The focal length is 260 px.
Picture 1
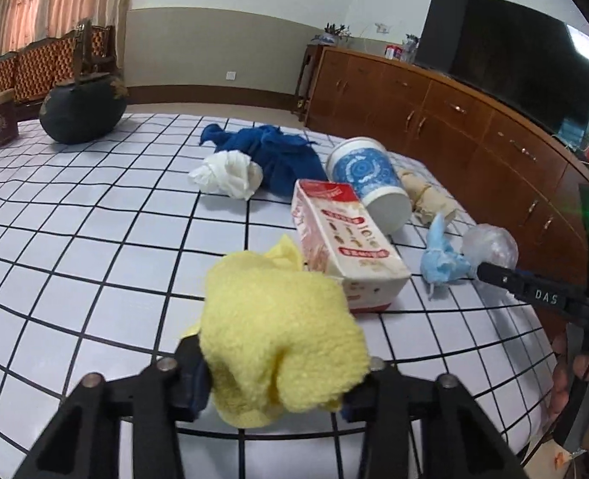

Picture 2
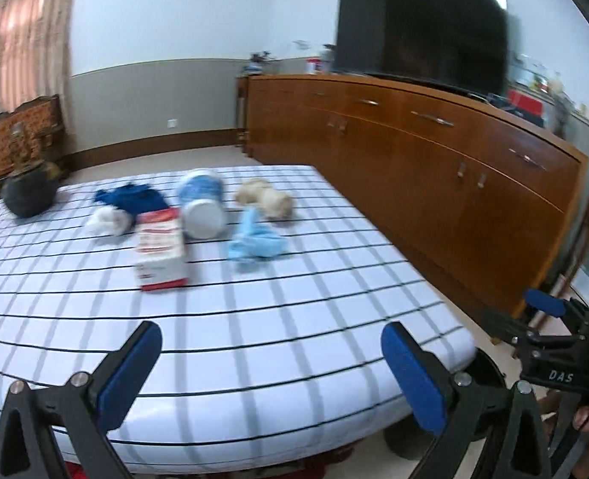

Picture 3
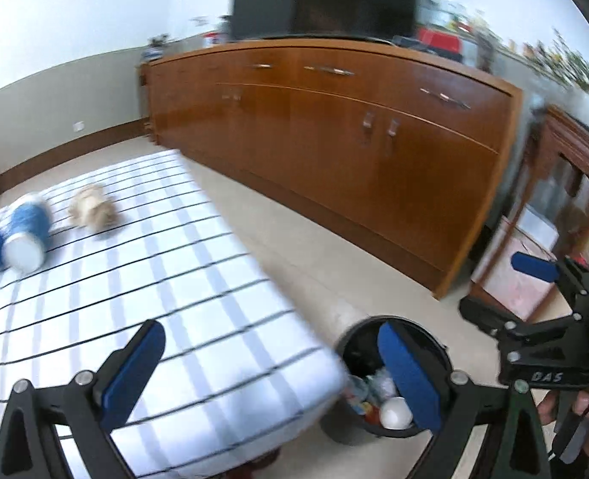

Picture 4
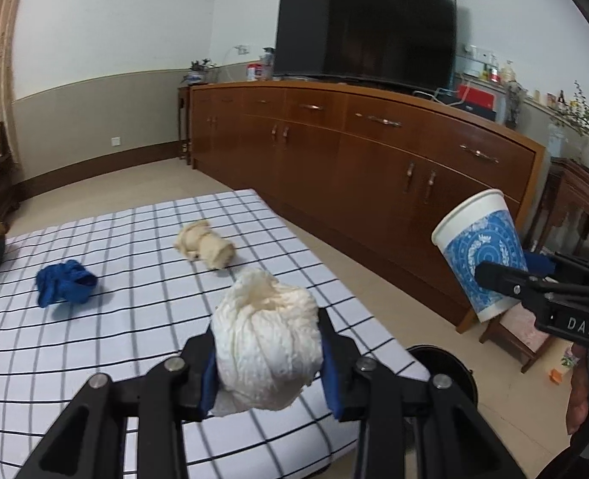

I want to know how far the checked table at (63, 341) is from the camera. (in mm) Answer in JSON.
{"value_mm": 192}
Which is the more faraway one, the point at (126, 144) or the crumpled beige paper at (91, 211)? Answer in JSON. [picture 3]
{"value": "point at (126, 144)"}
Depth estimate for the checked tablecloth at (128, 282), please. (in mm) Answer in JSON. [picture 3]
{"value_mm": 199}
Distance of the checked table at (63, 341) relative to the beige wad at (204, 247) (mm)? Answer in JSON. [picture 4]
{"value_mm": 225}
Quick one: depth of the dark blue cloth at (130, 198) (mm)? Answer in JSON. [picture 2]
{"value_mm": 289}
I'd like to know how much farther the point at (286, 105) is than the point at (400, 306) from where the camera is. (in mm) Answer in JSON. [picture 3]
{"value_mm": 153}
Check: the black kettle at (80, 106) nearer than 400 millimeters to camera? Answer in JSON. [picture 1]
{"value": true}
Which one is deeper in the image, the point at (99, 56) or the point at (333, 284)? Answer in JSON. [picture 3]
{"value": "point at (99, 56)"}
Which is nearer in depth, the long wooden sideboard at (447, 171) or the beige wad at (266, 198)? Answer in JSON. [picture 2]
{"value": "beige wad"}
